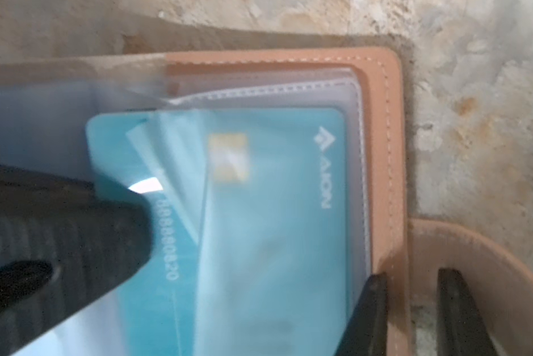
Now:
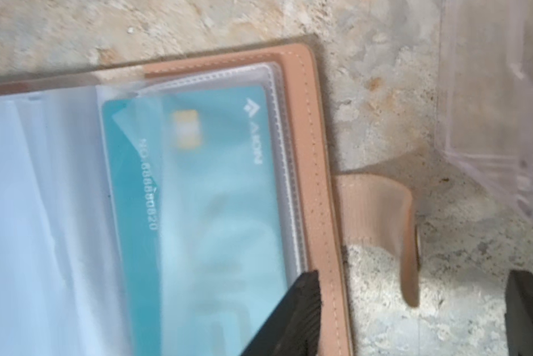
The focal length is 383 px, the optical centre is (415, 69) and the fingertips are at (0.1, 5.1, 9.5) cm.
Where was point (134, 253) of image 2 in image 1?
[145, 302]
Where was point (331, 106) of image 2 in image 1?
[409, 130]
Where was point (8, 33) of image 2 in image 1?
[23, 9]
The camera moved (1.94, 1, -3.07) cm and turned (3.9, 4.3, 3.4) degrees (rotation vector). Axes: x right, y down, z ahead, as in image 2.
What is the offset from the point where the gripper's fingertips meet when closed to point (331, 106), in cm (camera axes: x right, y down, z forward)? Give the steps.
Match in image 1: (409, 130)
Lens distortion: small
Without the rotation = (409, 130) rotated by (-3.9, -4.3, -3.4) degrees = (384, 158)
Parallax in x = 384 - 331 = 53 px
Pixels from centre = 384 - 415 = -31 px
Depth = (focal length * move right - pixels from centre * move ahead) / parallax = (383 * 1.94 - (-31) * (-3.07)) / 53 = (743.02 - 95.17) / 53 = 647.85 / 53 = 12.2 cm
Right of the camera = (x - centre x) * depth / focal length = (331 - 415) * 12.2 / 383 = -2.7 cm
Down from the camera = (y - centre y) * depth / focal length = (106 - 69) * 12.2 / 383 = 1.2 cm
From the fingertips = (right, down, depth) - fingertips = (-2.7, 1.2, 12.2) - (0.1, 5.1, 9.5) = (-2.8, -3.9, 2.7) cm
Would the fingertips close on that exact spot? no
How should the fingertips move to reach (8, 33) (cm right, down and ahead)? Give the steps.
Match in image 1: (23, 9)
Lens distortion: small
Without the rotation = (23, 9) rotated by (-3.9, -4.3, -3.4) degrees = (-40, 57)
Parallax in x = -40 - 8 = -48 px
Pixels from centre = -40 - 415 = -455 px
Depth = (focal length * move right - pixels from centre * move ahead) / parallax = (383 * 1.94 - (-455) * (-3.07)) / (-48) = (743.02 - 1396.85) / (-48) = -653.83 / (-48) = 13.6 cm
Right of the camera = (x - centre x) * depth / focal length = (8 - 415) * 13.6 / 383 = -14.5 cm
Down from the camera = (y - centre y) * depth / focal length = (33 - 69) * 13.6 / 383 = -1.3 cm
From the fingertips = (right, down, depth) - fingertips = (-14.5, -1.3, 13.6) - (0.1, 5.1, 9.5) = (-14.6, -6.4, 4.1) cm
Would the fingertips close on that exact spot? no
